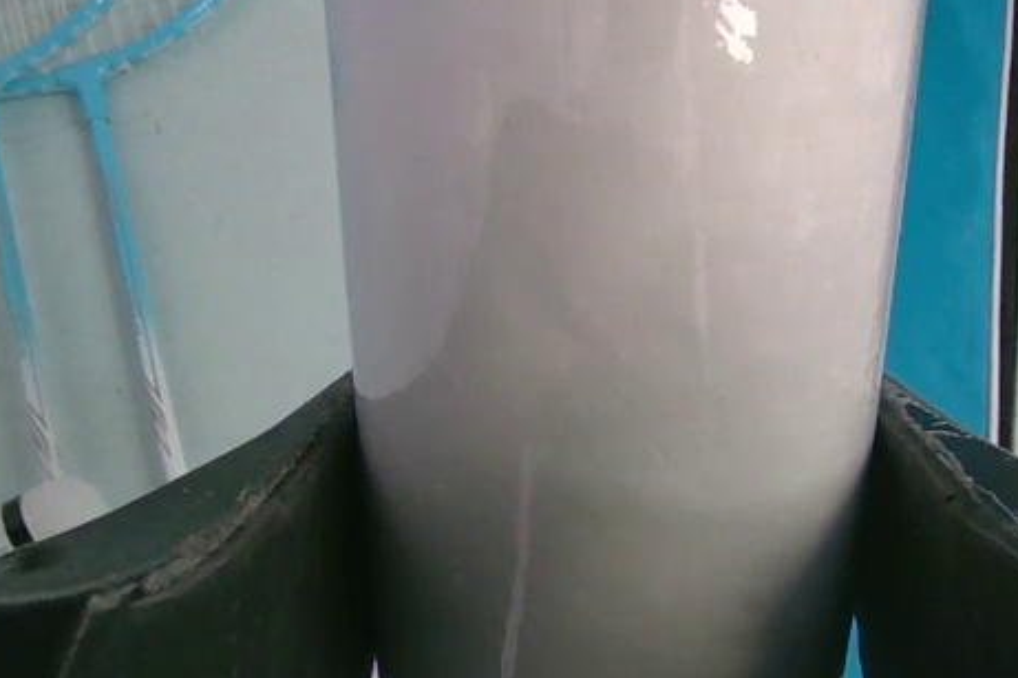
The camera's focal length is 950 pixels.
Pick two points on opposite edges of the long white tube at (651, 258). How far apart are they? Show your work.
Physical size ≈ 5.7 cm
Endpoints: (347, 258), (893, 258)
Size in pixels = 893 − 347 = 546 px
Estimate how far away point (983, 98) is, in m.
0.398
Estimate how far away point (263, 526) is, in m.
0.087
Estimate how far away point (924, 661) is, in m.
0.098
